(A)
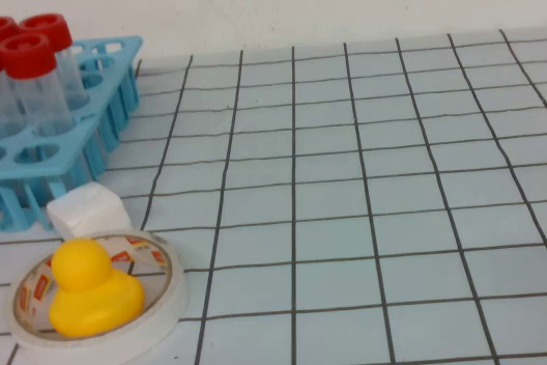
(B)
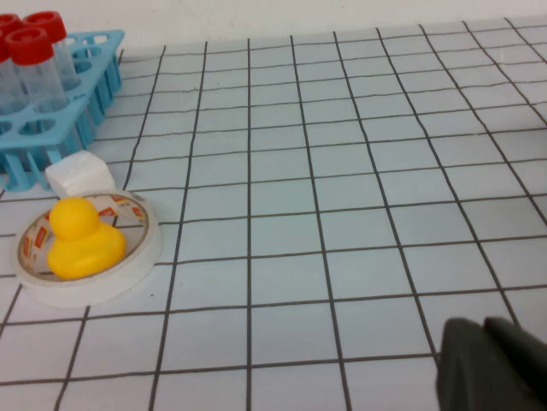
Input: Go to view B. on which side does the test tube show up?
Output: left
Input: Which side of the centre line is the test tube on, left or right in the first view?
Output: left
